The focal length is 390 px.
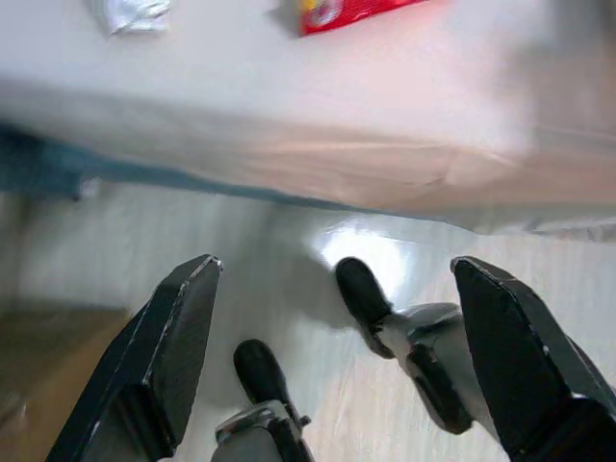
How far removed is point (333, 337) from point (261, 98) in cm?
50.1

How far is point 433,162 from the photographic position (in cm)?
33.7

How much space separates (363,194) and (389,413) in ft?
1.525

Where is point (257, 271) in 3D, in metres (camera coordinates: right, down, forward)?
(-0.093, 0.076, 0.693)

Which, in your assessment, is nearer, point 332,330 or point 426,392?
point 426,392

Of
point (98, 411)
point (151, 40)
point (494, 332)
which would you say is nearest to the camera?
point (98, 411)

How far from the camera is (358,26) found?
0.313m

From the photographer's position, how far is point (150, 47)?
307 millimetres

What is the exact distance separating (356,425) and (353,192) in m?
0.470

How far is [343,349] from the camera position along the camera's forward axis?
0.706 metres

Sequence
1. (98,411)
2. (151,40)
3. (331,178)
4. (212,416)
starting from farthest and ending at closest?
(212,416), (331,178), (151,40), (98,411)

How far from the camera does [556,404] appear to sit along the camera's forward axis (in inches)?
2.65

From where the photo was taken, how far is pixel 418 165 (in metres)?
0.345

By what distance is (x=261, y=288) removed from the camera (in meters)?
0.694

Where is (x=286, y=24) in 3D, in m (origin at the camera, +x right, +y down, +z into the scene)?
(-0.019, -0.163, 0.310)

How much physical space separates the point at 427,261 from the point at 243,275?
1.129 feet

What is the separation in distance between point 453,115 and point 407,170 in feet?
0.212

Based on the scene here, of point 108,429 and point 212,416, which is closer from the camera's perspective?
point 108,429

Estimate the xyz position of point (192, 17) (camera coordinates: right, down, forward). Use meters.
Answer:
(-0.092, -0.167, 0.307)

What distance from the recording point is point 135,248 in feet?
2.188

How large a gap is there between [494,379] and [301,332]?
0.634 meters

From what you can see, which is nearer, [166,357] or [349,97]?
[166,357]

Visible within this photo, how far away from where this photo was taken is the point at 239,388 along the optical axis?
2.216 ft
